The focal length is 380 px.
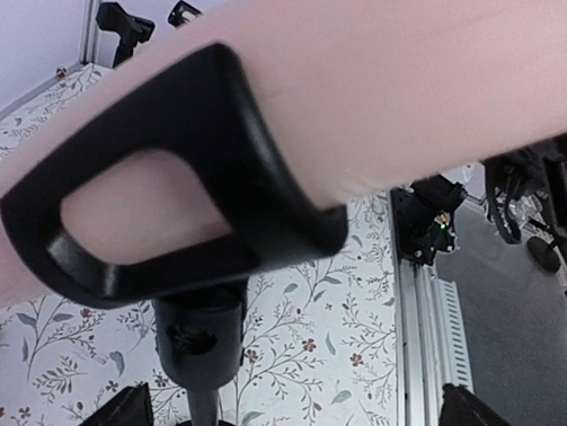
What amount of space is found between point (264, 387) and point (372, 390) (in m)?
0.132

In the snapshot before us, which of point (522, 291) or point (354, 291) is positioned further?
point (522, 291)

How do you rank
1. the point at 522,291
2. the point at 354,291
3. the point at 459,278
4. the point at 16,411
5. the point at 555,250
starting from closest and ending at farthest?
the point at 16,411 < the point at 354,291 < the point at 459,278 < the point at 522,291 < the point at 555,250

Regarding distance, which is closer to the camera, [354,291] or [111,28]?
[111,28]

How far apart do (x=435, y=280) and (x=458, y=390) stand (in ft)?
1.837

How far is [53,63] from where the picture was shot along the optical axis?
0.675m

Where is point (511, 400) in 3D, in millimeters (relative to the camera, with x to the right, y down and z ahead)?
(336, 278, 453)

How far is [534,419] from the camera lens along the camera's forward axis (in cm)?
43.6

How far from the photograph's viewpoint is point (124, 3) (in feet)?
2.334

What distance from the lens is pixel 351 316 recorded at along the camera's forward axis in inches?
19.16

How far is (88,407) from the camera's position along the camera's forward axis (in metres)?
0.297

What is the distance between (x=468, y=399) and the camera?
7.8cm

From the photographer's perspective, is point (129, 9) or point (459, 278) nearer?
point (459, 278)

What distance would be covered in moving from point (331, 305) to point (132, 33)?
0.425m

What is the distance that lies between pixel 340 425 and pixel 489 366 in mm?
279

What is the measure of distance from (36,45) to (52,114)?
164mm

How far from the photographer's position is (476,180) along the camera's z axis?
0.842m

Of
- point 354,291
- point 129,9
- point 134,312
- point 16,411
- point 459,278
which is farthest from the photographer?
point 129,9

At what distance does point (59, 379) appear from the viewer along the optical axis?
0.303 metres

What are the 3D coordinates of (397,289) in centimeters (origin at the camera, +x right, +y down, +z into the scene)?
(17.1, 11.5, 55.5)

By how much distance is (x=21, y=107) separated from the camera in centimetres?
56.5

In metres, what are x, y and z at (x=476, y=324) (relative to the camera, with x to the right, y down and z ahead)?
(0.312, 0.180, 0.552)

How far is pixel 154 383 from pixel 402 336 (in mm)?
327
